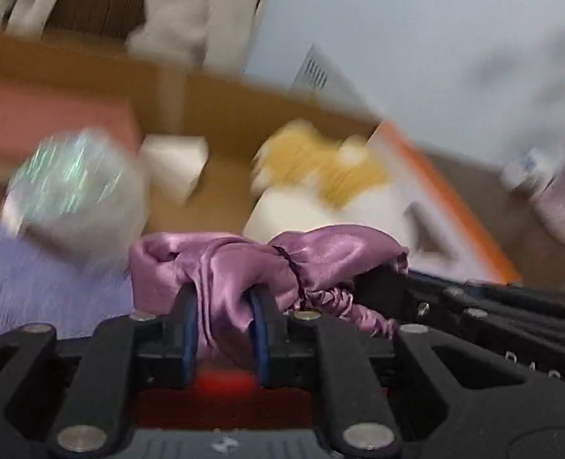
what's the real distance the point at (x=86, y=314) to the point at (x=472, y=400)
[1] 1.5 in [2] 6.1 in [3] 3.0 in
[2]
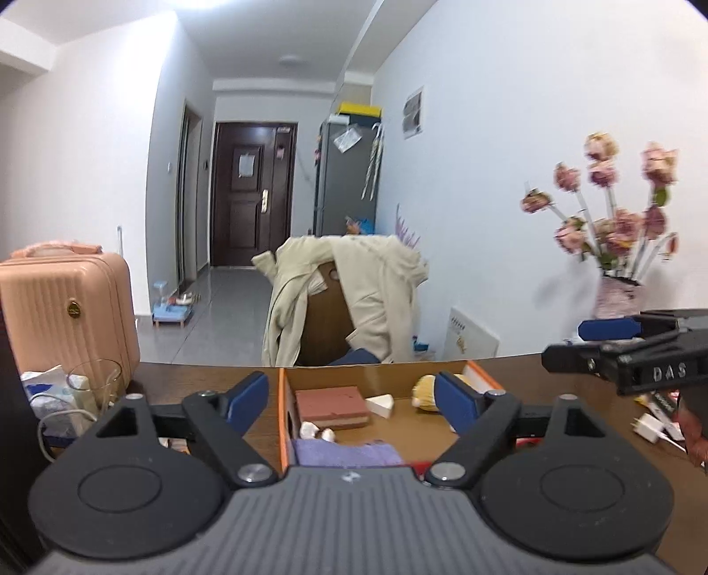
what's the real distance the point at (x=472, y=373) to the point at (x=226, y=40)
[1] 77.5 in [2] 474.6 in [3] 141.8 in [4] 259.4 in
[3]
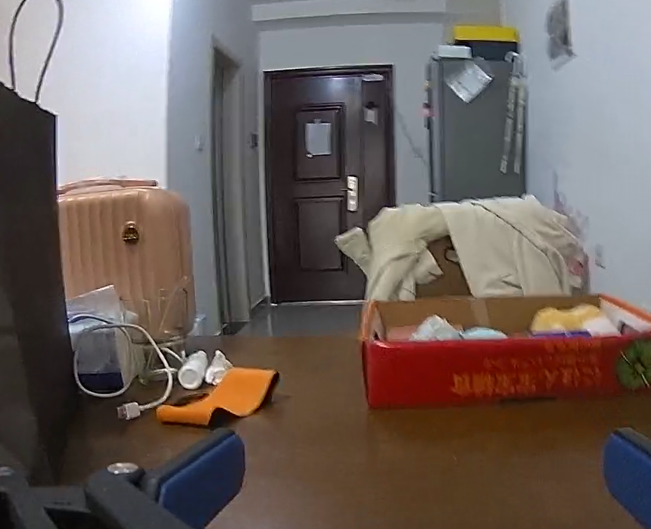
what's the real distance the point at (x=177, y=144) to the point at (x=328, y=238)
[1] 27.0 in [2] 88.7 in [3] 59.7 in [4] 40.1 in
[2]
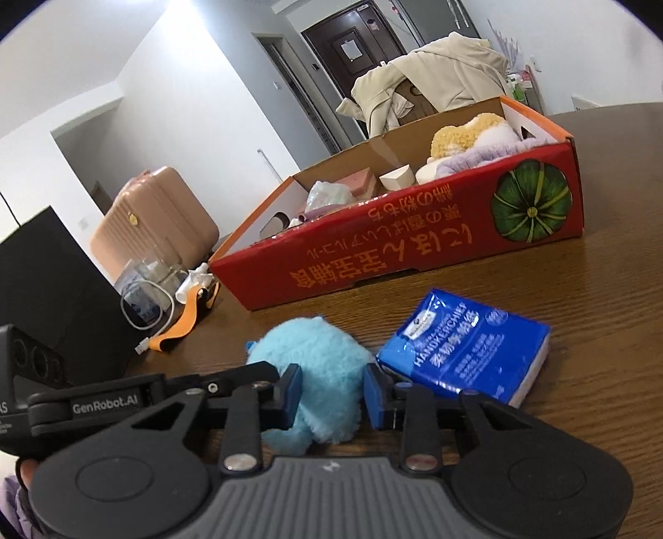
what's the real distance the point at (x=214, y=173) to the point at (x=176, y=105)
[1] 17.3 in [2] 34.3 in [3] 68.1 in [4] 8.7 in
[2]
